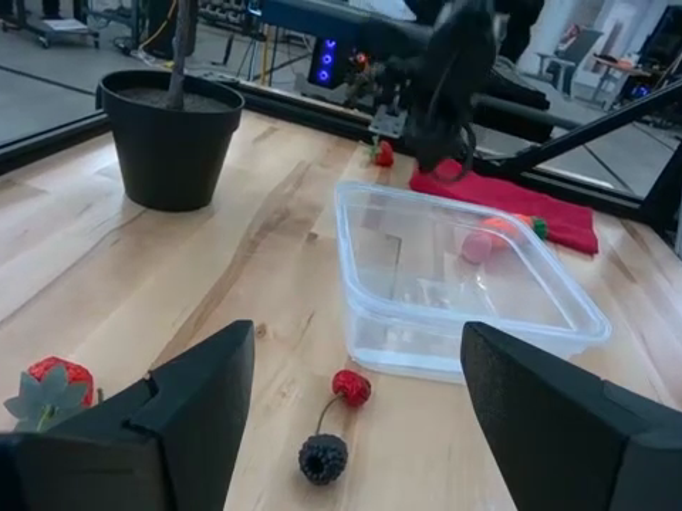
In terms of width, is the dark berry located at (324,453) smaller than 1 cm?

no

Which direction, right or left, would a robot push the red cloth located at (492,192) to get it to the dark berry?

left

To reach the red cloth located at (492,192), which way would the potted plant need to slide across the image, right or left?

right

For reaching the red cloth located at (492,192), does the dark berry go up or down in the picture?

up

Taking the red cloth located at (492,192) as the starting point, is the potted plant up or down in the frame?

up

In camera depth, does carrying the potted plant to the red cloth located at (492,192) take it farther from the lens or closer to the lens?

farther

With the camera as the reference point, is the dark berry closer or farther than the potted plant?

closer

